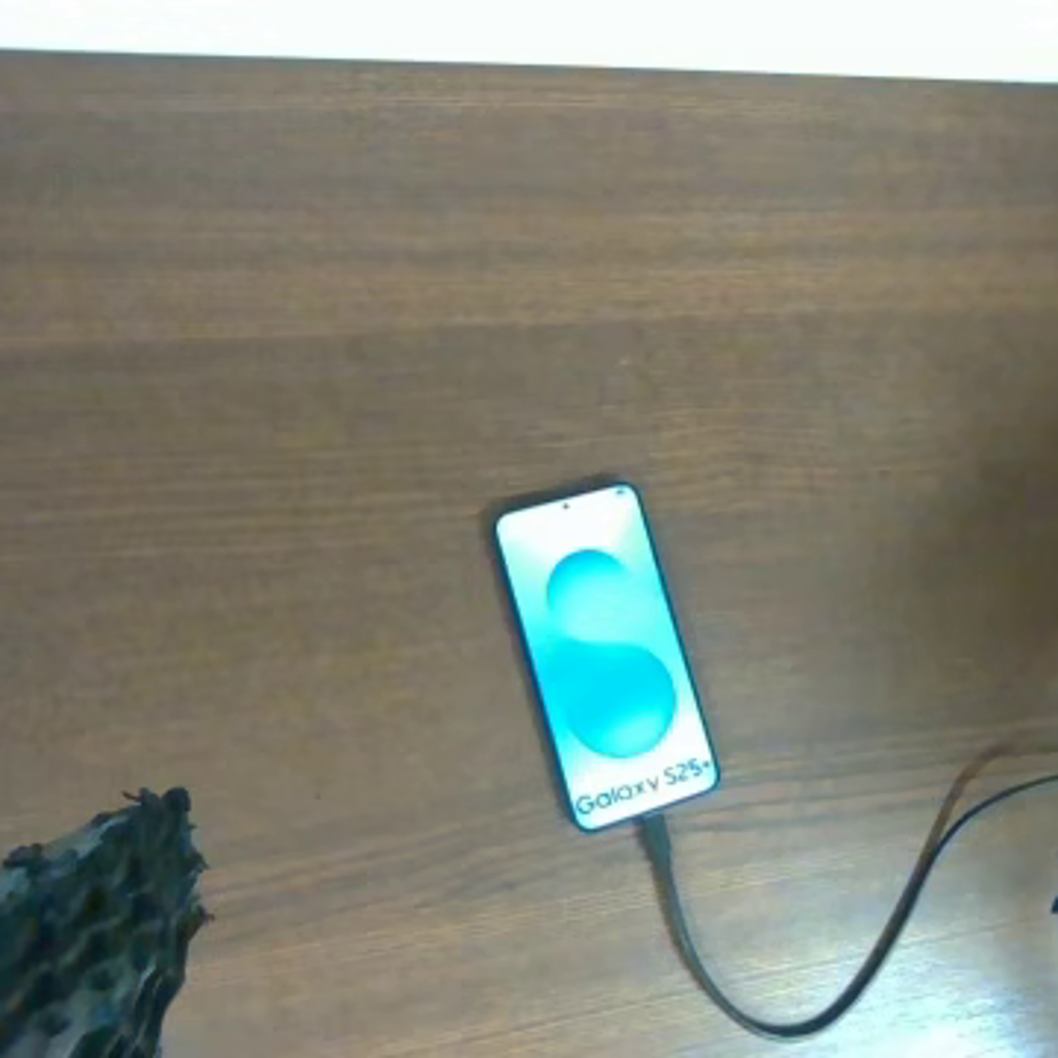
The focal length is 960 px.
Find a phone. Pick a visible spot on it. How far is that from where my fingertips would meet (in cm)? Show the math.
Where the fingertips would meet: at (641, 868), depth ≈ 9.5 cm
Phone: at (627, 733), depth ≈ 46.1 cm
Ahead = object depth − fingertip depth = 46.1 − 9.5 = 36.6 cm
Right of the fingertips ≈ -1.0 cm
Down from the fingertips ≈ 6.4 cm
Distance = √(ahead² + right² + down²) = √(36.6² + (-1.0)² + 6.4²) = 37.2 cm
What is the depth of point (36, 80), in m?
0.456
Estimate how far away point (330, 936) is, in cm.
42.2
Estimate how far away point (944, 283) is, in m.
0.566
